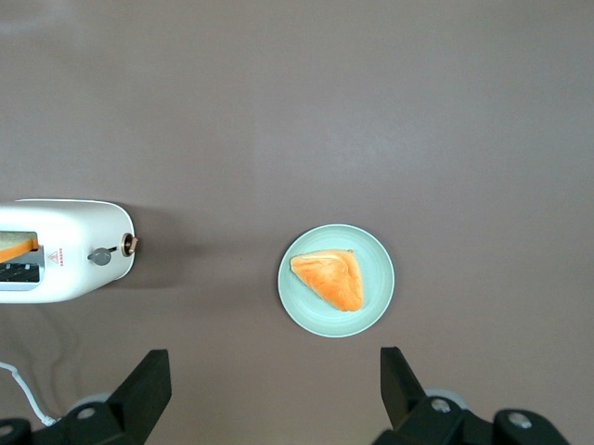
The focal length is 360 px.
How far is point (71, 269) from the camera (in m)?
0.463
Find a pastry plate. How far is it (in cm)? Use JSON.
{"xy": [298, 301], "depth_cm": 62.3}
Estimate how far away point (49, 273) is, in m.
0.463
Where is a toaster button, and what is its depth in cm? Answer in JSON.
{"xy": [130, 245], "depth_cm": 58.1}
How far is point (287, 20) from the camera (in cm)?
58.9
